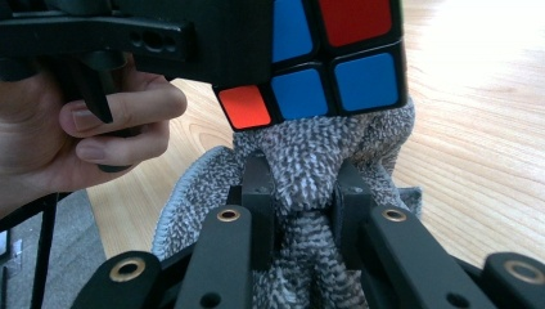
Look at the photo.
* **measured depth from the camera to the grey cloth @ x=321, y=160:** 0.077 m
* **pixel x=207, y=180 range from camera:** 0.091 m
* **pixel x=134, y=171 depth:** 0.292 m
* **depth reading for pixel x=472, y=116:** 0.236 m
